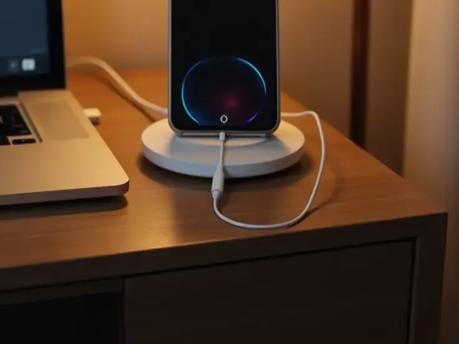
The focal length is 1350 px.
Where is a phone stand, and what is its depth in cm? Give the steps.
Position in the image: (233, 157)
Edges: (142, 150), (301, 153)
Size in pixels = √((301 − 142)² + (153 − 150)²) = 159 px
Actual size ≈ 10.4 cm
Depth = focal length × actual size / size in pixels = 1350 × 10.4 / 159 = 88.3 cm
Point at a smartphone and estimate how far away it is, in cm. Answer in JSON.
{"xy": [223, 24], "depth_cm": 89.8}
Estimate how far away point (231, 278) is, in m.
0.798
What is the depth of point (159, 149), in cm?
89.1
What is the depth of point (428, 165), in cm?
102.9
